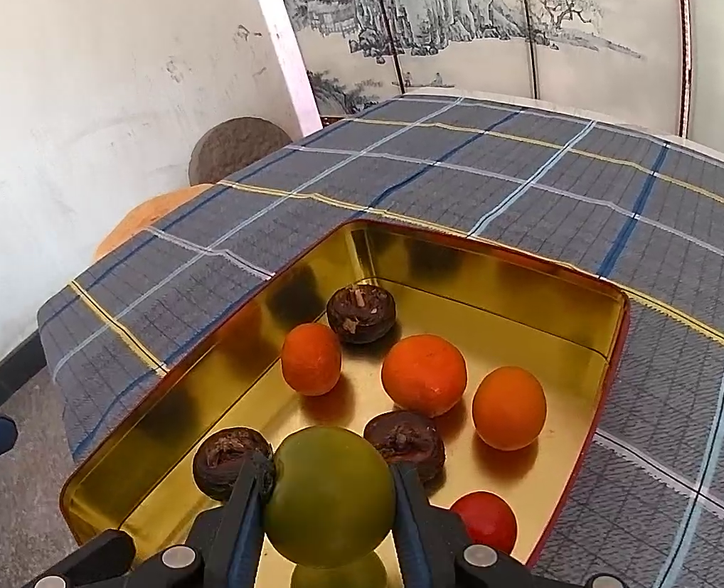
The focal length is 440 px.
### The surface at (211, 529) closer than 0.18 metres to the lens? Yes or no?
yes

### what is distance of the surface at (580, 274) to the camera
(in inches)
7.6 inches

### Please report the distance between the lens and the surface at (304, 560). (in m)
0.091 metres

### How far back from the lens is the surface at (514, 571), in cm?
6.3 centimetres

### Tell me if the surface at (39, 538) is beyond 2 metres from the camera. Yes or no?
no

